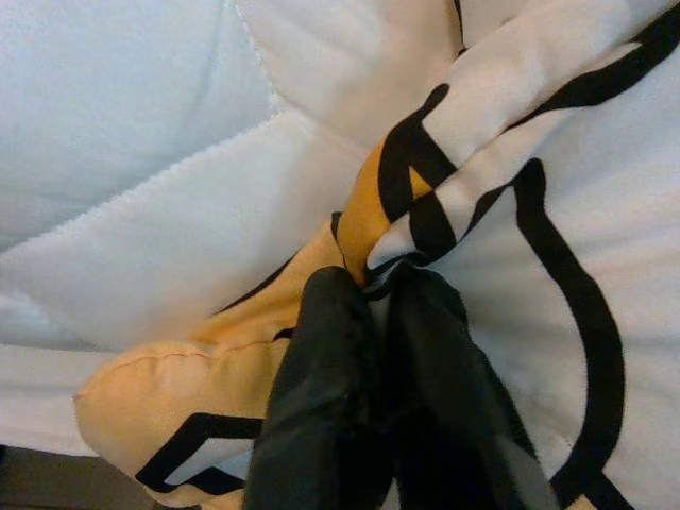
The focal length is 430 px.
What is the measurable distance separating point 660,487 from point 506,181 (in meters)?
0.06

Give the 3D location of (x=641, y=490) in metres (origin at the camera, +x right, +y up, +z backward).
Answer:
(0.055, -0.043, -0.079)

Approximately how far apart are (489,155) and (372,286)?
0.102ft

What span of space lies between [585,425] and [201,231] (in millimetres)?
94

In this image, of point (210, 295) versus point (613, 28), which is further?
point (210, 295)

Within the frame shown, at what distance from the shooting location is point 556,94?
0.07 meters

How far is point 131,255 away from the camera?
0.11 metres

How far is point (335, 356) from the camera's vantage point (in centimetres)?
6.3

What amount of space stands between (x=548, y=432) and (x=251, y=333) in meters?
0.07

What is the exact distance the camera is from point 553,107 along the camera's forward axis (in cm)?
7.3

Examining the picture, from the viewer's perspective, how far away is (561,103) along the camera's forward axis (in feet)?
0.24

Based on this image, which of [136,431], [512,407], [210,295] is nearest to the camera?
[512,407]

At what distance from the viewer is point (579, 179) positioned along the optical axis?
0.08 meters

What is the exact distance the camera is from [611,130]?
77mm

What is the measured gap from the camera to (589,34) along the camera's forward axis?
0.226ft

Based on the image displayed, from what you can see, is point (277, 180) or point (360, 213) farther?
point (277, 180)

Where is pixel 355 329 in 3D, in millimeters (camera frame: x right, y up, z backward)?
(3, -12, -69)

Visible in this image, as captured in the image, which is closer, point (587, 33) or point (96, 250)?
point (587, 33)

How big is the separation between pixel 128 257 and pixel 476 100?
8.8 centimetres

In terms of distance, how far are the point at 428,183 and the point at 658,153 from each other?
41 mm

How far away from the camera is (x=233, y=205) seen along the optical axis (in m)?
0.11

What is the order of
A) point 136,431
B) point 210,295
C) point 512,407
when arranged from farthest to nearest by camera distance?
point 210,295 → point 136,431 → point 512,407

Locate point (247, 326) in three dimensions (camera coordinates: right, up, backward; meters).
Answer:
(-0.021, -0.017, -0.100)
